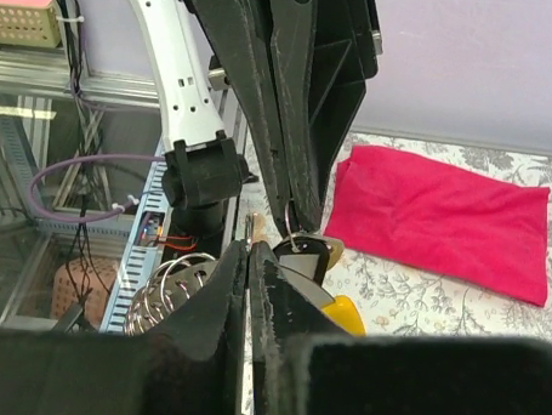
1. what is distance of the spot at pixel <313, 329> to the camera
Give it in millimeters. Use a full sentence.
The range from the camera to the spot at pixel <313, 329> is 82 mm.
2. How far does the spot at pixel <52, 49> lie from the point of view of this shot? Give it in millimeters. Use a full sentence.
The estimated depth of the spot at pixel <52, 49> from the camera is 841 mm.
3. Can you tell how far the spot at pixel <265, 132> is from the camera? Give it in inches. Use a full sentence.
The camera is separated from the spot at pixel <265, 132> by 6.3 in.
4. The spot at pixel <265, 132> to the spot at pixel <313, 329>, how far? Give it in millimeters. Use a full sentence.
The 3D distance between the spot at pixel <265, 132> and the spot at pixel <313, 329> comes to 91 mm.
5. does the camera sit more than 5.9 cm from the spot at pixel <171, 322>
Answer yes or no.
Yes.
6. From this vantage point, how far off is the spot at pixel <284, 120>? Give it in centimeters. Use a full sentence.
The camera sees the spot at pixel <284, 120> at a depth of 15.7 cm.
